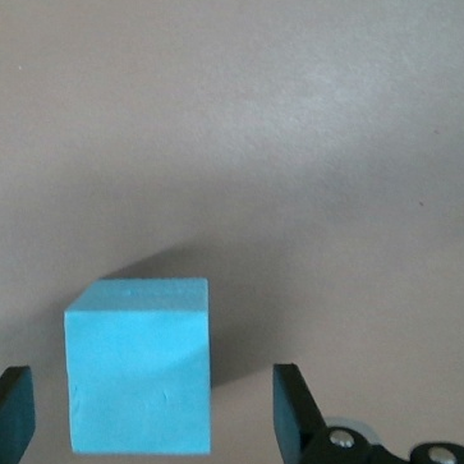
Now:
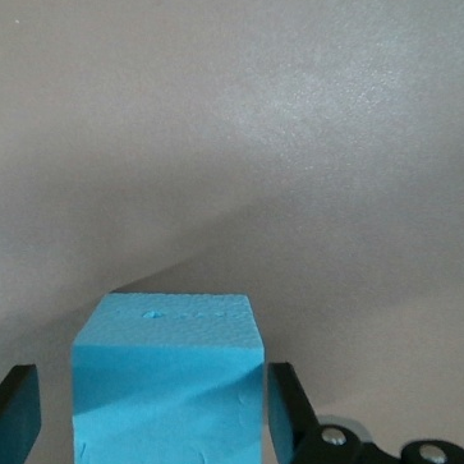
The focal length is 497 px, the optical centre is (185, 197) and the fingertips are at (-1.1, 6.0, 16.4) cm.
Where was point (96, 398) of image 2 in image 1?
[85, 359]
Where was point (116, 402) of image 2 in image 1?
[101, 363]
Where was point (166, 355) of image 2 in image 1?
[139, 323]
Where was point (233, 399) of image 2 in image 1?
[190, 361]
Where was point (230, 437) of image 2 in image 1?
[190, 395]
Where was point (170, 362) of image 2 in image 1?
[142, 328]
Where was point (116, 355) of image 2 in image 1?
[100, 323]
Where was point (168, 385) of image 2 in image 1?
[140, 348]
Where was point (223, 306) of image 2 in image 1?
[185, 286]
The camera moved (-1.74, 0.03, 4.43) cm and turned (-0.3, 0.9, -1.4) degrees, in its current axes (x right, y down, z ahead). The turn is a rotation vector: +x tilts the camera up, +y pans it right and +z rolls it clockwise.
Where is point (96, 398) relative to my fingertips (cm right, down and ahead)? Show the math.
Match in image 1: (85, 359)
Lens distortion: small
Without the rotation = (85, 359) rotated by (0.3, -0.9, 1.4) degrees = (73, 354)
Parallax in y = 354 - 398 = -44 px
Pixels from centre = 354 - 197 = 157 px
Depth = (focal length × move down - pixels from centre × move ahead) / parallax = (497 × 0.03 - 157 × 4.43) / (-44) = (14.91 - 695.51) / (-44) = -680.6 / (-44) = 15.5 cm
Right of the camera = (x - centre x) × depth / focal length = (96 - 185) × 15.5 / 497 = -2.8 cm
Down from the camera = (y - centre y) × depth / focal length = (398 - 197) × 15.5 / 497 = 6.3 cm
Offset = (right, down, depth) - fingertips = (-2.8, 6.3, 15.5) - (-1.1, 6.0, 16.4) = (-1.7, 0.3, -0.9) cm
Would closing now pinch that exact spot? yes
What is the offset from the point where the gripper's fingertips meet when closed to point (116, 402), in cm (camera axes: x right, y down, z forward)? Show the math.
Match in image 1: (101, 363)
Lens distortion: small
Without the rotation = (101, 363) rotated by (0.3, -0.9, 1.4) degrees = (89, 358)
Parallax in y = 358 - 402 = -44 px
Pixels from centre = 358 - 197 = 161 px
Depth = (focal length × move down - pixels from centre × move ahead) / parallax = (497 × 0.03 - 161 × 4.43) / (-44) = (14.91 - 713.23) / (-44) = -698.32 / (-44) = 15.9 cm
Right of the camera = (x - centre x) × depth / focal length = (116 - 185) × 15.9 / 497 = -2.2 cm
Down from the camera = (y - centre y) × depth / focal length = (402 - 197) × 15.9 / 497 = 6.6 cm
Offset = (right, down, depth) - fingertips = (-2.2, 6.6, 15.9) - (-1.1, 6.0, 16.4) = (-1.1, 0.6, -0.5) cm
Would closing now pinch that exact spot? yes
